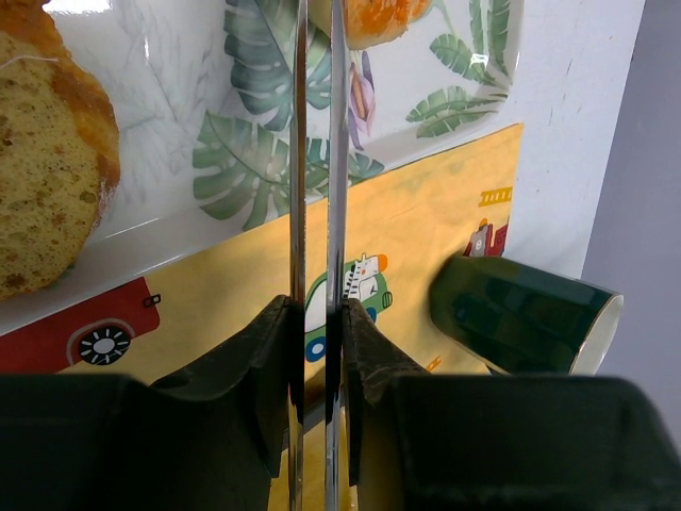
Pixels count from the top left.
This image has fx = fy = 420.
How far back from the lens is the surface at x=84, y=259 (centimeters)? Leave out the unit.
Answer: 14.4
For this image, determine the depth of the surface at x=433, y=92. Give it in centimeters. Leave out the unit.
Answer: 24.5
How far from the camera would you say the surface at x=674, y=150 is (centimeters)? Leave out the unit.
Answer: 50.3
